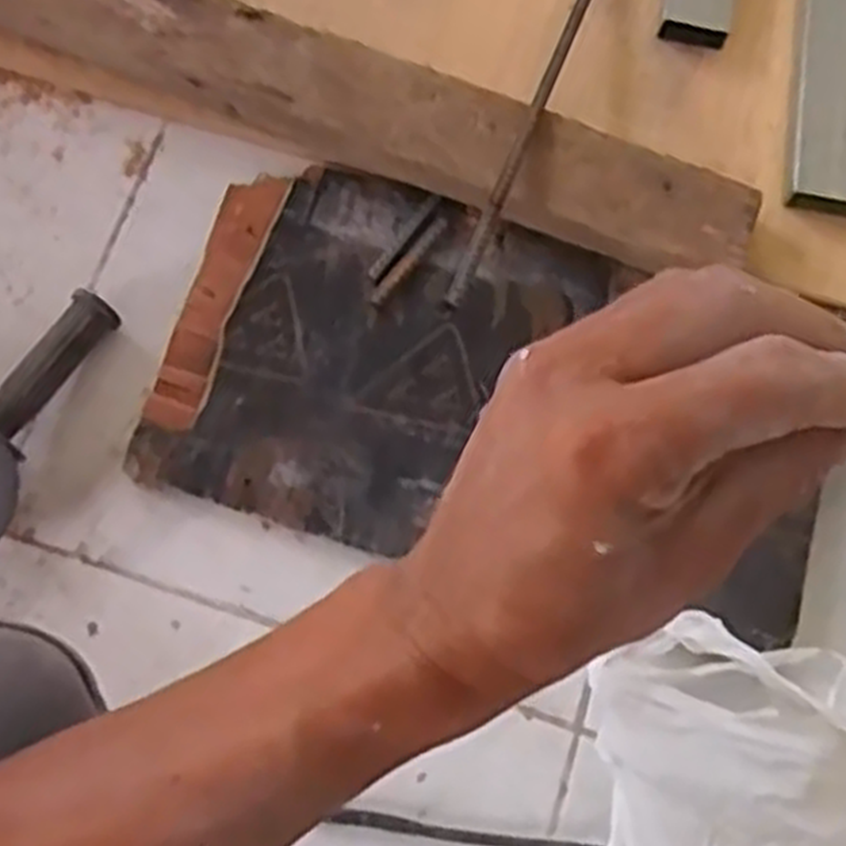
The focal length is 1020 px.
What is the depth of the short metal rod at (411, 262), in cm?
71.5
